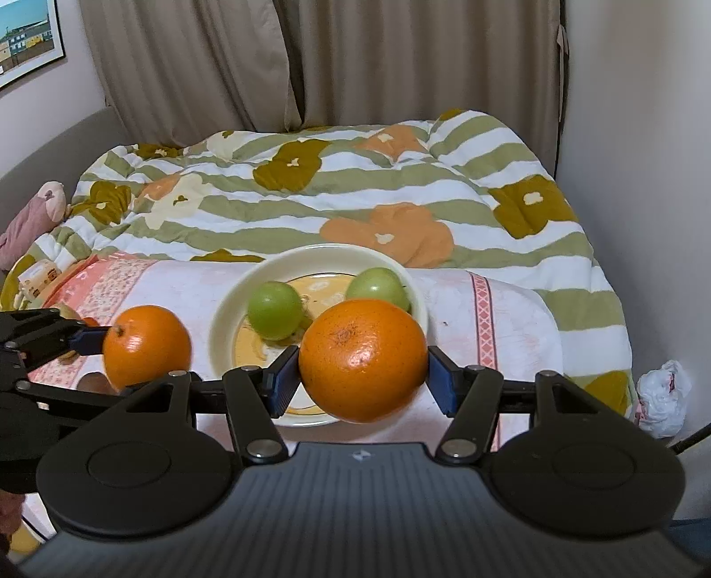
| the spot at pixel x=200, y=390 distance from lens | 3.4 inches |
| the spot at pixel x=269, y=165 distance from lens | 40.0 inches |
| the spot at pixel x=96, y=245 distance from lens | 34.4 inches |
| the spot at pixel x=618, y=155 distance from lens | 26.8 inches |
| the spot at pixel x=189, y=66 distance from lens | 43.8 inches |
| the spot at pixel x=258, y=22 distance from lens | 34.5 inches |
